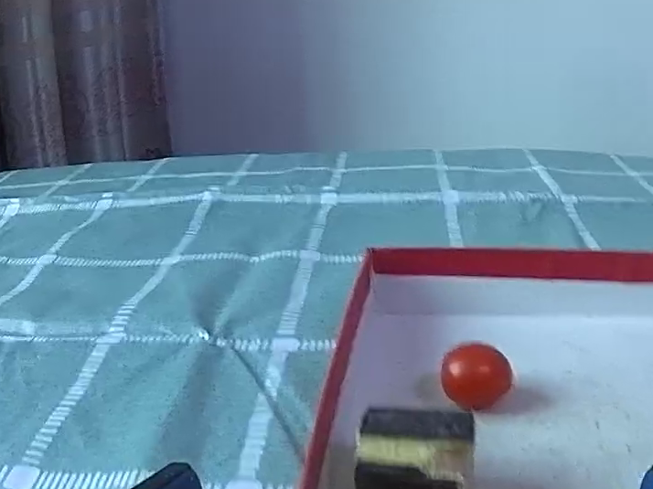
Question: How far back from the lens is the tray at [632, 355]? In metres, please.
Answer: 0.303 m

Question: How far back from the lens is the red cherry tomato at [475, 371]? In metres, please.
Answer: 0.258 m

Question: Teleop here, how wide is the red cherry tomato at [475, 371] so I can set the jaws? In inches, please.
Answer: 1.1 in

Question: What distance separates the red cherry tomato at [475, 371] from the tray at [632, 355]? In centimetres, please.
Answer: 8.8 cm

